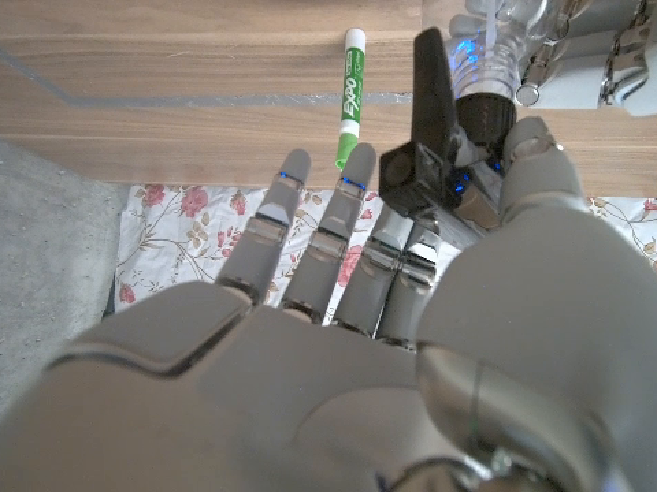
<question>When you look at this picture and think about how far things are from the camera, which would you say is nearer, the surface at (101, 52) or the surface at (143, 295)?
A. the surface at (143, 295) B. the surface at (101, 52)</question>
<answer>B. the surface at (101, 52)</answer>
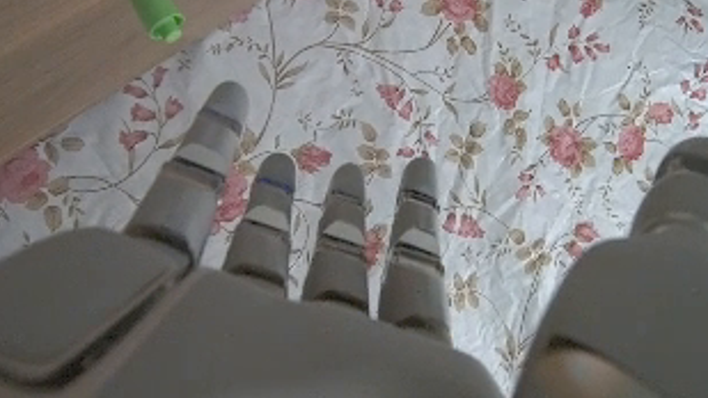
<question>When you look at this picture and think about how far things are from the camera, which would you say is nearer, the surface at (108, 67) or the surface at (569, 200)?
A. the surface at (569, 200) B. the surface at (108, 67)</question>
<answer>B. the surface at (108, 67)</answer>
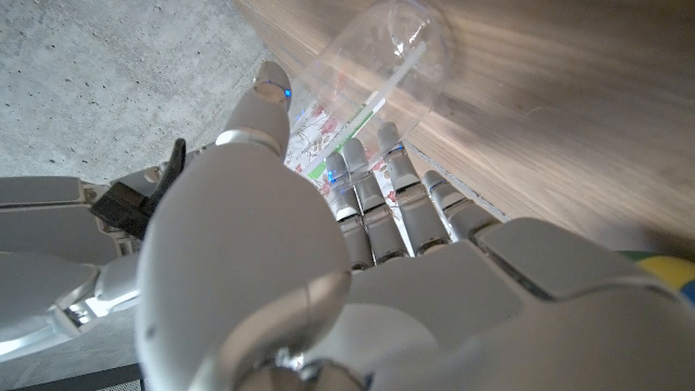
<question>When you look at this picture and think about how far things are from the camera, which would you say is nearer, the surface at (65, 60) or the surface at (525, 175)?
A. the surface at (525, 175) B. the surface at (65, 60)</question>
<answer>A. the surface at (525, 175)</answer>
